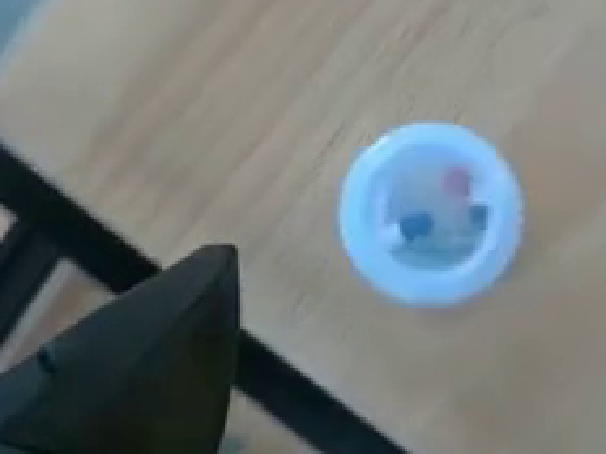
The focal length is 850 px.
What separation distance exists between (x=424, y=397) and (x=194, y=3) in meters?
0.112

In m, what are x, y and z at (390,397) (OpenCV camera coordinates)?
(0.021, 0.040, 0.205)

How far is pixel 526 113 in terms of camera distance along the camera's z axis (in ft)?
0.655

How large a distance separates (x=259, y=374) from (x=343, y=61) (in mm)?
77

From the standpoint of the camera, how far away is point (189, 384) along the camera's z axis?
8.8 cm

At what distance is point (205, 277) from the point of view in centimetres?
9.6

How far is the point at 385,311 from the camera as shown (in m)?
0.205

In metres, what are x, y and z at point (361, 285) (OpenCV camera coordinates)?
(0.015, 0.014, 0.206)

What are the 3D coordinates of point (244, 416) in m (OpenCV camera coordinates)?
(-0.023, 0.078, 0.364)

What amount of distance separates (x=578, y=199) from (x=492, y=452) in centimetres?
6.3

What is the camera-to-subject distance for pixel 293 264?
20.9 centimetres

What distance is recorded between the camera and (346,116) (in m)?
0.206

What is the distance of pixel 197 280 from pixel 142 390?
0.022m

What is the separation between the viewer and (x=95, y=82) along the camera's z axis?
216 mm

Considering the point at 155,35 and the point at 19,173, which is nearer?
the point at 19,173

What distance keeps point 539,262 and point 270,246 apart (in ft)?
0.213

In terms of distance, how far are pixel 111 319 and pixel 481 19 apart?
5.70 inches

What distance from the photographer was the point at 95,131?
216 mm

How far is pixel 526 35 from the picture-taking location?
0.199m
